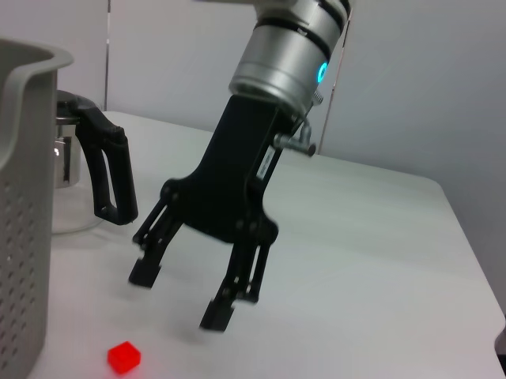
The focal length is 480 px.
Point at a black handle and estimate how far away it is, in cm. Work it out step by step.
Pixel: (107, 178)
Edges: (90, 100), (124, 224)
Size in the image = √((124 − 90)² + (224 − 100)²) = 129 px
Real size ≈ 12.0 cm
Depth = focal length × real size ÷ size in the image = 480 × 12.0 ÷ 129 = 44.7 cm
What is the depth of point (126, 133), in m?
0.767
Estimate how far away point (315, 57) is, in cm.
32.3
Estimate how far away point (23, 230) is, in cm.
25.1
